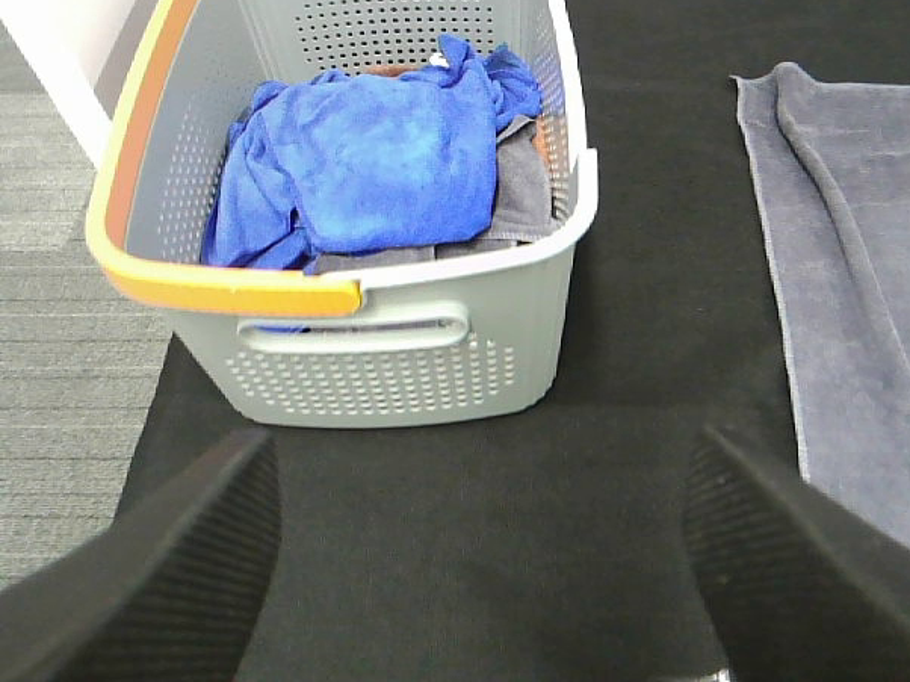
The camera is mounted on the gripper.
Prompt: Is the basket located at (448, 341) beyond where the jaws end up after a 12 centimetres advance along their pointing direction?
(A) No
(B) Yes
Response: (B) Yes

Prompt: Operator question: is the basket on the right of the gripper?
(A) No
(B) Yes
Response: (A) No

